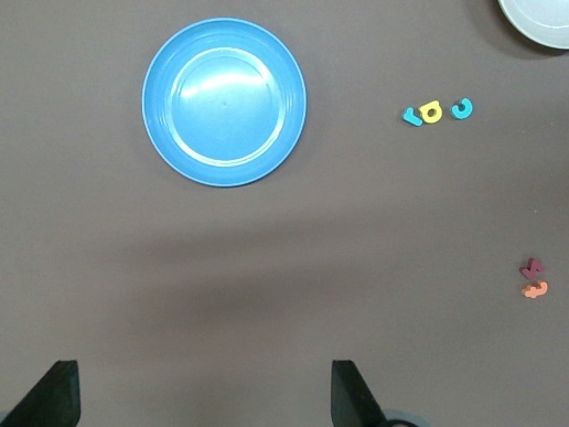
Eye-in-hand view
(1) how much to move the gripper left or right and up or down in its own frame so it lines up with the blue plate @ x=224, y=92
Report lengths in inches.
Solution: 0.1 left; 6.8 up
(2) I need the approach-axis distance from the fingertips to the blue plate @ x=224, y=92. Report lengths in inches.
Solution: 15.0
